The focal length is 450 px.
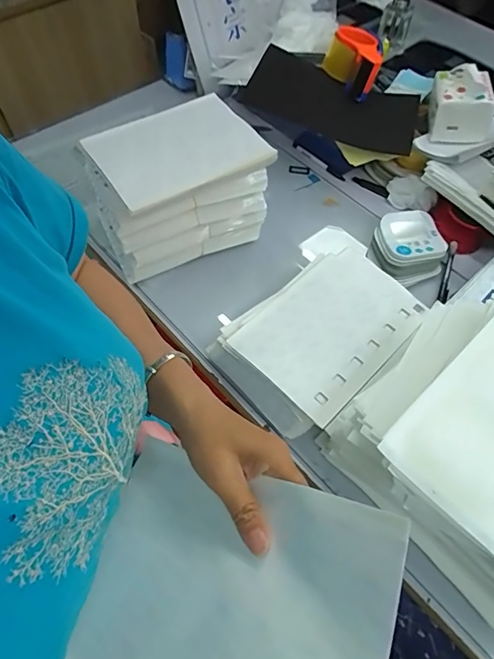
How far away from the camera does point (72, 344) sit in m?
0.27

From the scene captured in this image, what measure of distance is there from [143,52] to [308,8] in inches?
31.22

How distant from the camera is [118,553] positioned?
0.34 meters

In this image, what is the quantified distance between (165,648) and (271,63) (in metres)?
0.88

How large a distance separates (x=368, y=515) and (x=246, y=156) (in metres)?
0.49

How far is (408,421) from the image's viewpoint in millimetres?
421

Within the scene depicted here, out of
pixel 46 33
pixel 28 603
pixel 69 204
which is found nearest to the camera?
pixel 28 603

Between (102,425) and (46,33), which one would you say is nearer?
(102,425)

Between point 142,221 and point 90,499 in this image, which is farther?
point 142,221

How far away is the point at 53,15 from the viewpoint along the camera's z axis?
1273 millimetres

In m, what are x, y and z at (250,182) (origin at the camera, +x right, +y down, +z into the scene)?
(0.004, -0.207, 0.632)

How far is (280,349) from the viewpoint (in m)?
0.59

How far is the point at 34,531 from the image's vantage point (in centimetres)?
23.8

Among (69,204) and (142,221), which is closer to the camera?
(69,204)

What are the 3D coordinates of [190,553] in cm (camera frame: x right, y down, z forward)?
(-4.0, 16.1, 32.1)

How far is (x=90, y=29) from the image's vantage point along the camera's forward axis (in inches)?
53.10

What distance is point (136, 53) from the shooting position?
1.43 metres

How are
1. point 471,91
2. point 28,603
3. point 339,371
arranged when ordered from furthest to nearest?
point 471,91 → point 339,371 → point 28,603

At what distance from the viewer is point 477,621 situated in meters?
0.48

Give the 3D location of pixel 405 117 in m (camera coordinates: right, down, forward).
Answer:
(0.274, -0.367, 0.773)

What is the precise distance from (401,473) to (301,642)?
0.579 ft

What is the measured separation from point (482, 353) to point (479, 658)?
32.5 cm

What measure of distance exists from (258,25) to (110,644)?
0.99m
